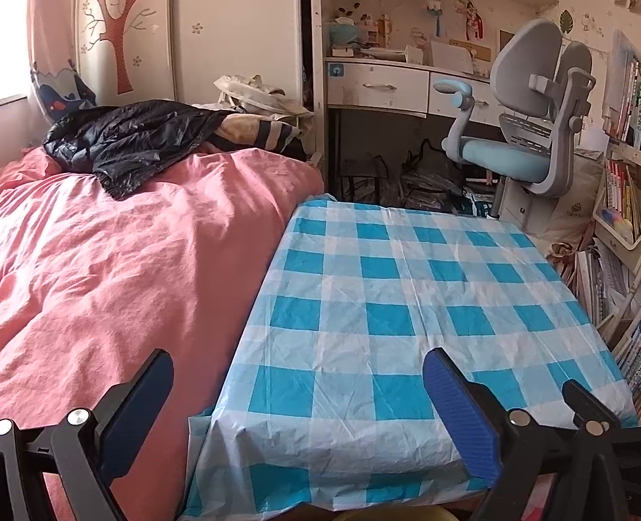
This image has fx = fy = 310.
Estimate the distance from the camera to the point at (397, 169). In cm, please. Leave out the unit.
164
depth of the point at (399, 31)
In cm, please. Leave out the unit.
131
the depth at the point at (175, 436)? In cm, please. Leave out the unit.
22
How far is the point at (227, 266) from me, looking through this camera? In cm, please. Leave out the unit.
40
Depth reading at the point at (403, 155)? In cm, please. Leave out the unit.
167
Tell me the distance from the viewpoint to the point at (93, 361). In cm, please. Leave out the unit.
22
